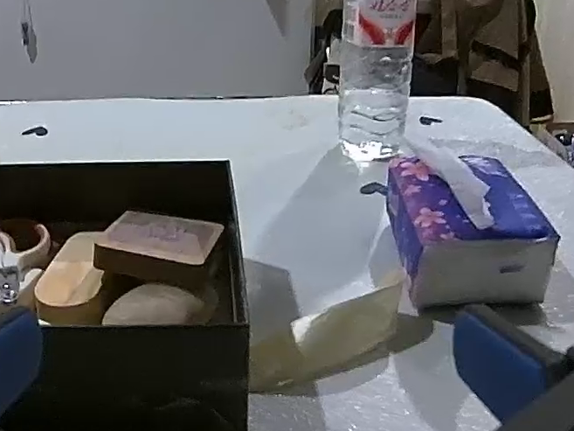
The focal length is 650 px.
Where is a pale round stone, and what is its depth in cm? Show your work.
Location: (152, 307)
Edges: (112, 304), (204, 304)
Size in the image = 204 − 112 = 92 px
True size ≈ 5.0 cm
Distance from the camera = focal length × true size ÷ size in the image = 650 × 5.0 ÷ 92 = 35.3 cm
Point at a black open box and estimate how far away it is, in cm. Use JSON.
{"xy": [65, 371], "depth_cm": 25.9}
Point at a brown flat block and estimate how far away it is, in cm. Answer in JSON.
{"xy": [161, 239], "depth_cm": 37.4}
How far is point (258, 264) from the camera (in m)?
0.430
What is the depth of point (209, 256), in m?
0.363
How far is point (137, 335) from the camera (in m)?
0.254
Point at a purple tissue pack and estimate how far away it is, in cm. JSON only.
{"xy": [466, 235], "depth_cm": 35.8}
